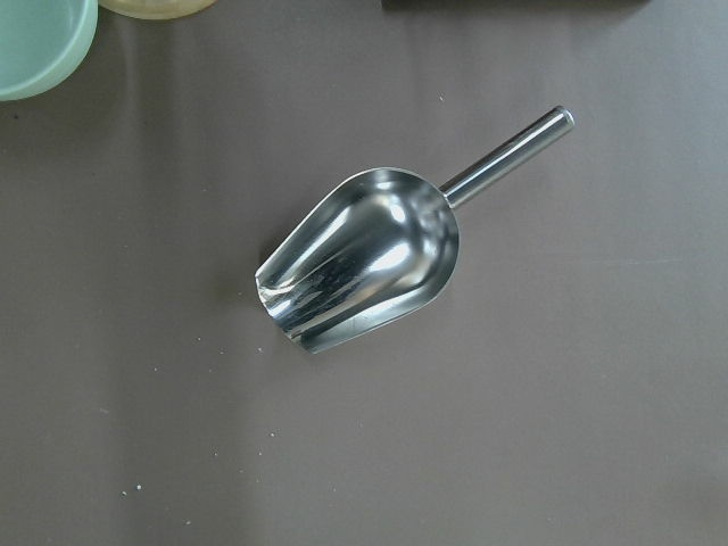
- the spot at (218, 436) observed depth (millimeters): 380
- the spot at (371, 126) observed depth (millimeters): 380
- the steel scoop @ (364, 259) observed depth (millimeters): 354
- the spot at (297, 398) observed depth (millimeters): 383
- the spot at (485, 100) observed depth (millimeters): 385
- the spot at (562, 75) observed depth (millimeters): 388
